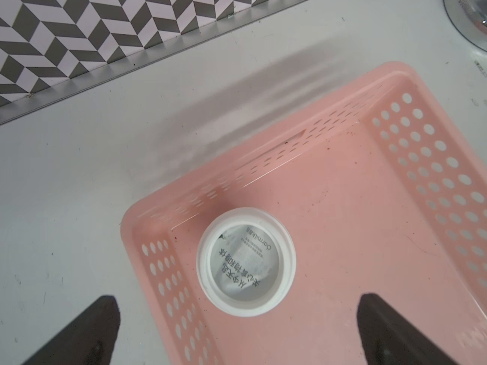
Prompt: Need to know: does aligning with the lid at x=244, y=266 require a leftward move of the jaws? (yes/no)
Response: no

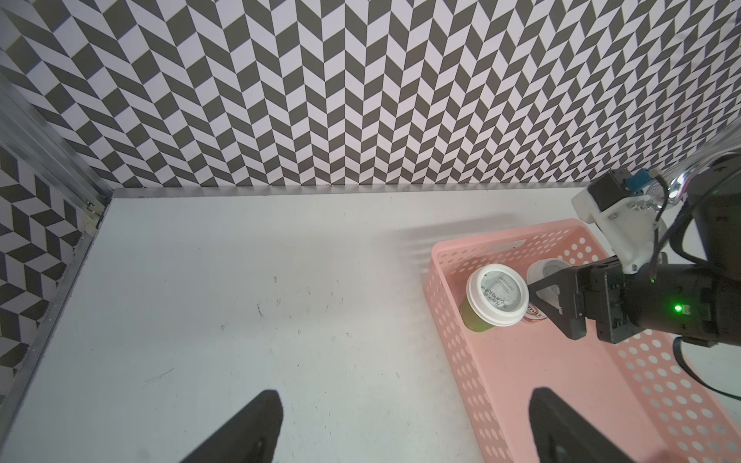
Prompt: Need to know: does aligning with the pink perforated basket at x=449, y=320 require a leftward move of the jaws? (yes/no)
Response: no

